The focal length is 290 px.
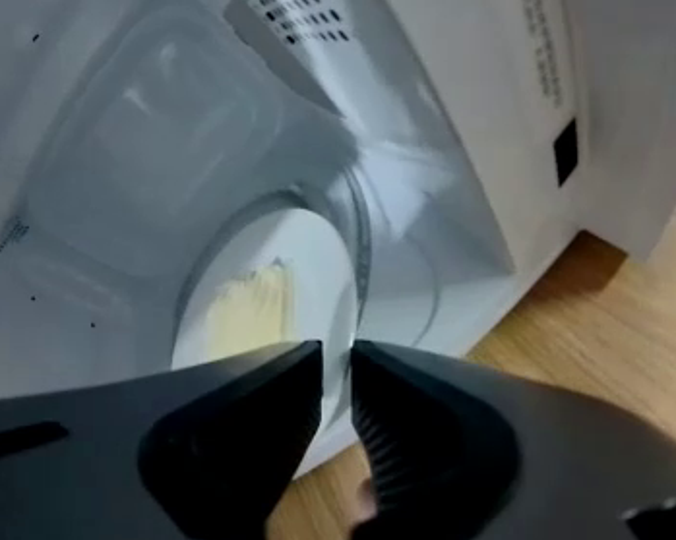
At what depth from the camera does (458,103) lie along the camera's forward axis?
1.72 inches

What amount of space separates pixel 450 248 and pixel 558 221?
0.04m

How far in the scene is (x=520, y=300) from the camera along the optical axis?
0.13 meters

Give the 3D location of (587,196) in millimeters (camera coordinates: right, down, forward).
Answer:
(95, -23, 89)

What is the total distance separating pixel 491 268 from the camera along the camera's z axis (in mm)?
108

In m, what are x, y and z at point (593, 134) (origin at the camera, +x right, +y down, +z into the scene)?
(0.076, -0.036, 0.063)

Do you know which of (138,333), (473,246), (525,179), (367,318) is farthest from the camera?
(138,333)

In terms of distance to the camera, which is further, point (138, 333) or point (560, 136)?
point (138, 333)

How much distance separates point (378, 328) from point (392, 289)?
0.02 meters

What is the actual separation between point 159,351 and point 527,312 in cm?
27.2

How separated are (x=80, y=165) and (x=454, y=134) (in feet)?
1.00

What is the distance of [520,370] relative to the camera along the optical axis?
0.12 m

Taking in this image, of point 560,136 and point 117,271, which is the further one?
point 117,271

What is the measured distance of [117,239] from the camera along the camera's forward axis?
0.26 m

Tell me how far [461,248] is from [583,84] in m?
0.07

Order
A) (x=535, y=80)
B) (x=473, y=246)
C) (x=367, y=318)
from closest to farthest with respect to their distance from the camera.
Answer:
(x=535, y=80)
(x=473, y=246)
(x=367, y=318)

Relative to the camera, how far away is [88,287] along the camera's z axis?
0.25 m

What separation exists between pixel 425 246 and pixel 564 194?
61mm

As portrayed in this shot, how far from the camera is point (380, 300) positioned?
0.440 feet

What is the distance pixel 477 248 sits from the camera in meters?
0.11

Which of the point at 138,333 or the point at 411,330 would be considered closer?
the point at 411,330

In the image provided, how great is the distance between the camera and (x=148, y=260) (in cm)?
28.1

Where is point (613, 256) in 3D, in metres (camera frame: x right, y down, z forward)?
(0.130, 0.000, 0.111)
